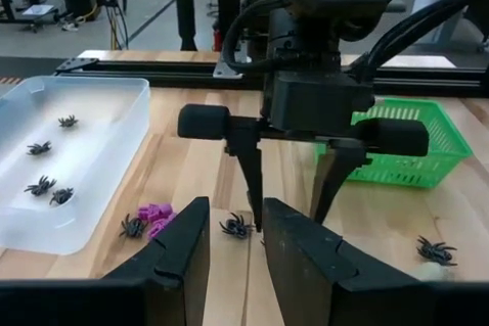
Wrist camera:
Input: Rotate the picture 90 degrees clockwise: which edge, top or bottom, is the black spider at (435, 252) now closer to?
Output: Bottom
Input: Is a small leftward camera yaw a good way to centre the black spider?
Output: No
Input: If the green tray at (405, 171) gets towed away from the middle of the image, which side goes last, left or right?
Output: Left
